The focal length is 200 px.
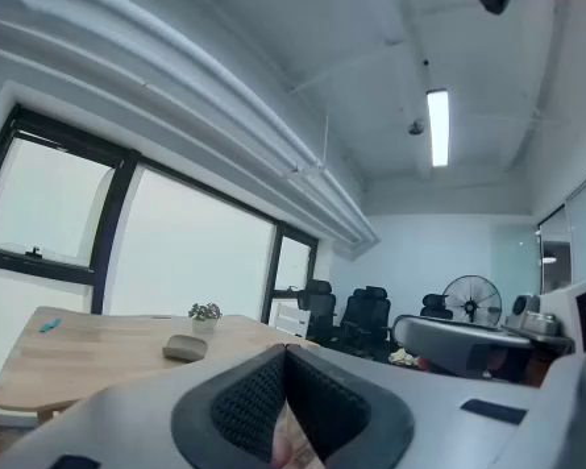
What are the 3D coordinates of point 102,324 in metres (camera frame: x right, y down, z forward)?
(-0.870, 0.400, 0.622)

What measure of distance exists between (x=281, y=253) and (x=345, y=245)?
4.722ft

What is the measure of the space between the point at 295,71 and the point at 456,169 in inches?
121.64

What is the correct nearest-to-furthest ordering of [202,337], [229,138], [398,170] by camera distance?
[202,337], [229,138], [398,170]

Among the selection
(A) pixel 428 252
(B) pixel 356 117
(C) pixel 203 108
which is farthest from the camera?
(A) pixel 428 252

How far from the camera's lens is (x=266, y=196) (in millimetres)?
1825

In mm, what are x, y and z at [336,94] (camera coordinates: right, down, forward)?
(532, -1677, 2122)

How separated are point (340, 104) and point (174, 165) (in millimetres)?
2087

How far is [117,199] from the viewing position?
101.5 centimetres

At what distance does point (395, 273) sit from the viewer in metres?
3.093

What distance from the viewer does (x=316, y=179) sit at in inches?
73.51

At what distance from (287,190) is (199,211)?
2.946 ft

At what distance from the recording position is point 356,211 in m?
2.308

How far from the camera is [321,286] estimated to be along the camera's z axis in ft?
7.522

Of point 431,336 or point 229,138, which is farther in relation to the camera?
point 229,138

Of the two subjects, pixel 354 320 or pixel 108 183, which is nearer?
pixel 108 183

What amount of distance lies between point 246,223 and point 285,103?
1.341 m

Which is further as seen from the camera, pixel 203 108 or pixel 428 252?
pixel 428 252

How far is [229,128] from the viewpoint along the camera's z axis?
1166mm

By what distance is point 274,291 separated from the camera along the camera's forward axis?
2282 mm

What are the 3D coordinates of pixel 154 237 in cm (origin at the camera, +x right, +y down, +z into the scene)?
(-104.6, 1.0, 131.0)

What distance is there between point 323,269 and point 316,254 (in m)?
0.251

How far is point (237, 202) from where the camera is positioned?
1890 mm
